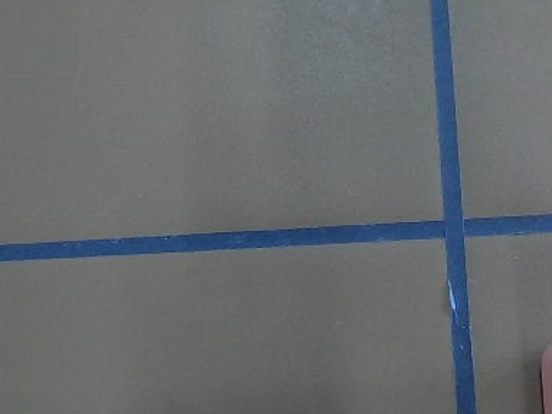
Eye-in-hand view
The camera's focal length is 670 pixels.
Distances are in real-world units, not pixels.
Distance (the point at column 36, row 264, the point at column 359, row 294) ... 18.9 cm.
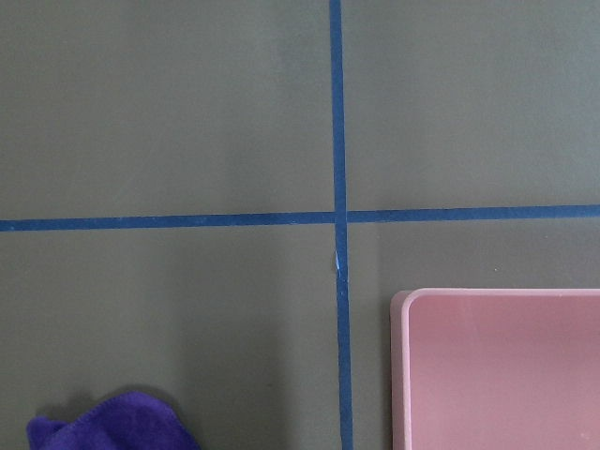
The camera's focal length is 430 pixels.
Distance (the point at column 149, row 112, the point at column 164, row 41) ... 6.6 cm.
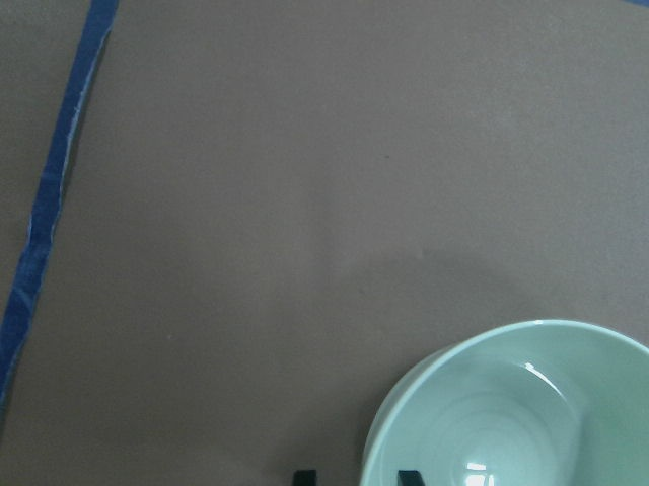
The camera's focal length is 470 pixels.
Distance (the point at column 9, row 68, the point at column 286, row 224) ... 11.8 cm.
